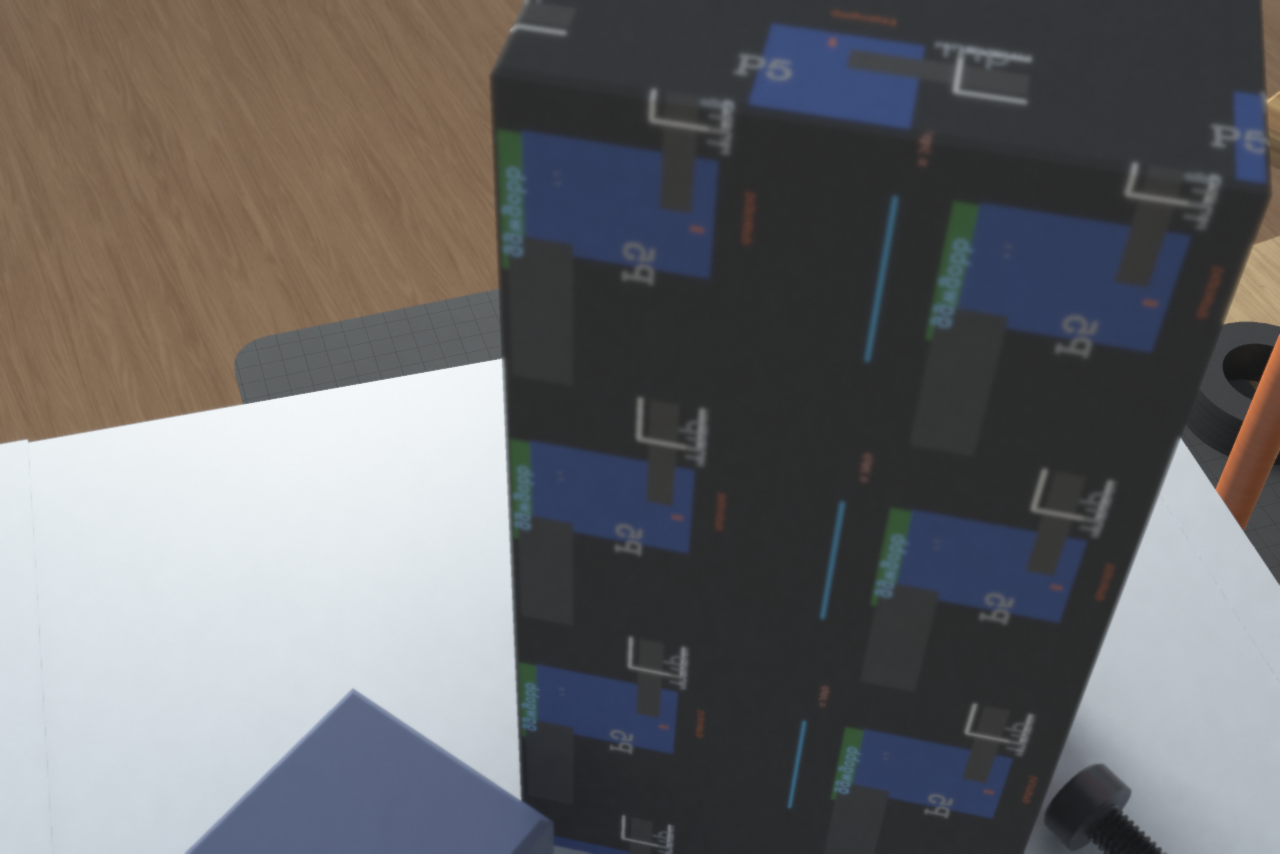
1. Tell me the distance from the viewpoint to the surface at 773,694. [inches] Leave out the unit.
10.1
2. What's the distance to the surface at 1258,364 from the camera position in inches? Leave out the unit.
25.7
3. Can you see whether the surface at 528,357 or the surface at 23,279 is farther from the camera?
surface at 23,279
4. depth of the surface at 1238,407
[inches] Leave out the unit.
24.5
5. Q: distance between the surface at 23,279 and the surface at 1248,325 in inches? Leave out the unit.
64.0
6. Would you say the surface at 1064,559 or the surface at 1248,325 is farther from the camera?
surface at 1248,325
